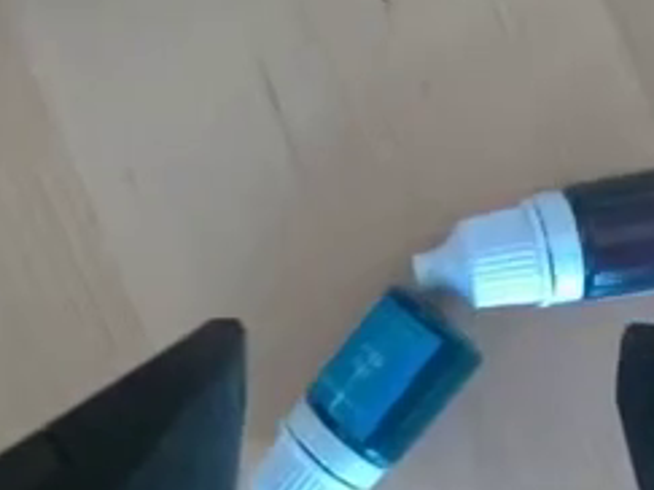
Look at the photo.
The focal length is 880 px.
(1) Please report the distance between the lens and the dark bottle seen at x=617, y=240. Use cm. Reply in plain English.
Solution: The distance from the camera to the dark bottle seen at x=617, y=240 is 13 cm.
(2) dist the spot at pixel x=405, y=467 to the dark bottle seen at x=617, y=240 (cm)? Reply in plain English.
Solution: The estimated distance from the dark bottle seen at x=617, y=240 to the spot at pixel x=405, y=467 is 5 cm.
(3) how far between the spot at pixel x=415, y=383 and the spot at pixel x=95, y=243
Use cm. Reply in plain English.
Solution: The straight-line distance between the spot at pixel x=415, y=383 and the spot at pixel x=95, y=243 is 6 cm.
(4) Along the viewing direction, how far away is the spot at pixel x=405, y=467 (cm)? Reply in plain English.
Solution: Looking through the camera, the spot at pixel x=405, y=467 is about 15 cm away.
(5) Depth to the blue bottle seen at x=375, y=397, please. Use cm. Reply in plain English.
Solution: From the lens, the blue bottle seen at x=375, y=397 is about 12 cm away.
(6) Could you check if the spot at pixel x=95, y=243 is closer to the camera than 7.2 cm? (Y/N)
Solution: N.
